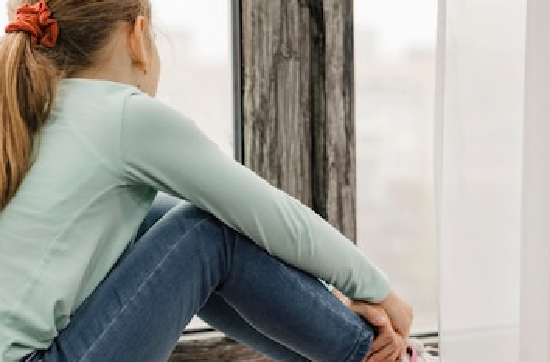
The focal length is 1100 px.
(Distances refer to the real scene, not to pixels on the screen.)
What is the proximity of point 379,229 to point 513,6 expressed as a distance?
0.71 m

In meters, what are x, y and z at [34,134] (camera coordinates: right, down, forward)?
(-0.30, -0.06, 1.37)

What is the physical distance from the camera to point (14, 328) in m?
1.28

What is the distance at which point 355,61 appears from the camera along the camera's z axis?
178 centimetres

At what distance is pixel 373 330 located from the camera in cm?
149

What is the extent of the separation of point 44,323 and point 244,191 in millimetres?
292

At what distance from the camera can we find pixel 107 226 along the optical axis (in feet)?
4.45

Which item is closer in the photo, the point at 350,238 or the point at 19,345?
the point at 19,345

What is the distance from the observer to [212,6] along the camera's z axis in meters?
1.69

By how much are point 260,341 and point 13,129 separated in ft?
1.47

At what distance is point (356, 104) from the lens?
182 cm

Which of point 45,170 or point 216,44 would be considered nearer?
point 45,170

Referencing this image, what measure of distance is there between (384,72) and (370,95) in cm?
5

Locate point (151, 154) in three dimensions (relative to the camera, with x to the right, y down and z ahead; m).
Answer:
(-0.15, -0.03, 1.34)

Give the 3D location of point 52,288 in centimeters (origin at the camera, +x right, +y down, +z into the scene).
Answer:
(-26, 13, 129)

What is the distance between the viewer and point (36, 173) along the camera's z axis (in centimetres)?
134

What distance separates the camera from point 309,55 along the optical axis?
1721 millimetres

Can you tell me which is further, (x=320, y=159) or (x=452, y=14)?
(x=320, y=159)

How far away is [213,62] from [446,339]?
65 centimetres

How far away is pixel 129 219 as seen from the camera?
1398 mm

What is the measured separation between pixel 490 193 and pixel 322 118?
528 mm
